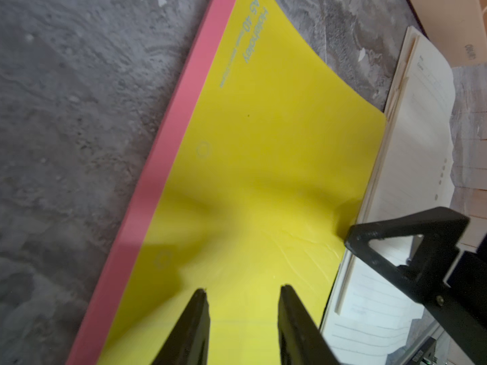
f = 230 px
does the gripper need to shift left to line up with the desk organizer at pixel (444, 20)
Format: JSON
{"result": false}
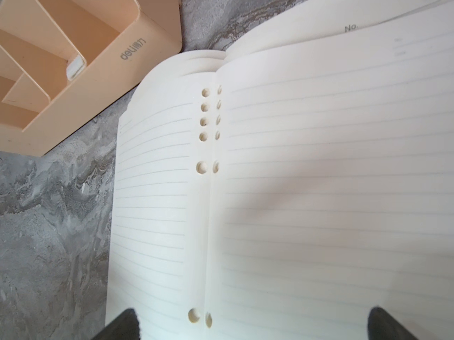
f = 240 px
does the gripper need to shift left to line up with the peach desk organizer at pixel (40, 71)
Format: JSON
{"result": true}
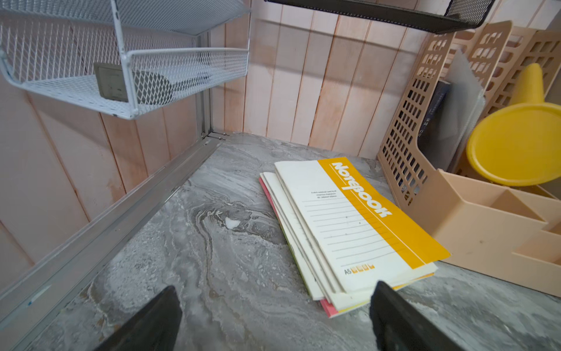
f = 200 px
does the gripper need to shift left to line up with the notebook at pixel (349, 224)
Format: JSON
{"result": false}
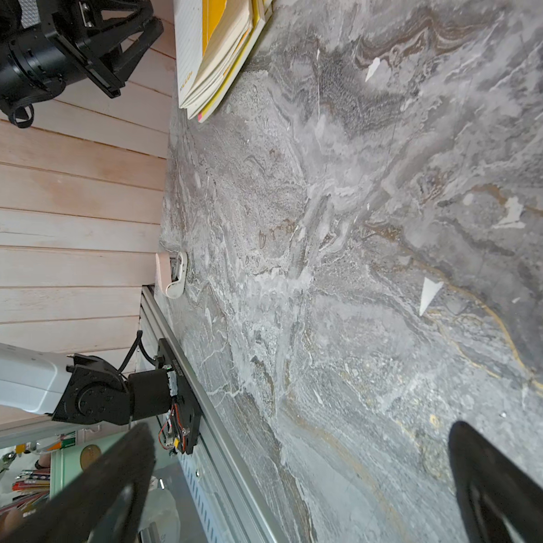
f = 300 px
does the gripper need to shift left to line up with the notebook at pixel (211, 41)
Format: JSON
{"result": true}
